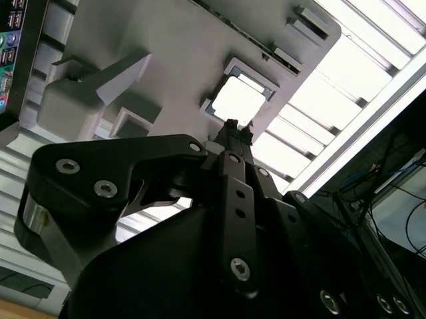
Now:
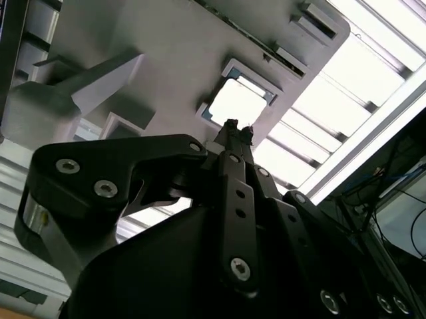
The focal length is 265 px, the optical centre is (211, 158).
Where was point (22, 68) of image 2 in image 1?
[38, 68]
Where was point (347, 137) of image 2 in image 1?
[340, 131]
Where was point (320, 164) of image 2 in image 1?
[315, 156]
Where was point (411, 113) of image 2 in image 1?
[398, 108]
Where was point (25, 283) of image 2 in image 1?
[34, 273]
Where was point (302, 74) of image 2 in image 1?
[298, 72]
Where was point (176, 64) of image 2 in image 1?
[181, 63]
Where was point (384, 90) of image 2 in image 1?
[373, 86]
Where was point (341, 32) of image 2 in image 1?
[332, 34]
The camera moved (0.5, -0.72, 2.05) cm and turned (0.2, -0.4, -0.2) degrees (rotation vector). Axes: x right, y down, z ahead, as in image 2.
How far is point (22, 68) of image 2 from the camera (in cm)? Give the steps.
Match in image 1: (38, 68)
Lens distortion: small
Without the rotation = (38, 68) rotated by (-0.2, 0.4, 0.2) degrees = (41, 69)
Shift in x = 41 - 22 = 19 px
Pixels from centre = 41 - 211 = -170 px
Depth = (focal length * move right - pixels from centre * move ahead) / shift = (265 * 0.5 - (-170) * 2.05) / 19 = (132.5 - (-348.5)) / 19 = 481 / 19 = 25.3 cm
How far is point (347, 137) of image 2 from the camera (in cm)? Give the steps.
Match in image 1: (340, 131)
Lens distortion: small
Without the rotation = (340, 131) rotated by (-0.2, 0.4, 0.2) degrees = (342, 132)
Shift in x = 342 - 347 = -5 px, too small to triangulate
Depth ~ 27.7 cm
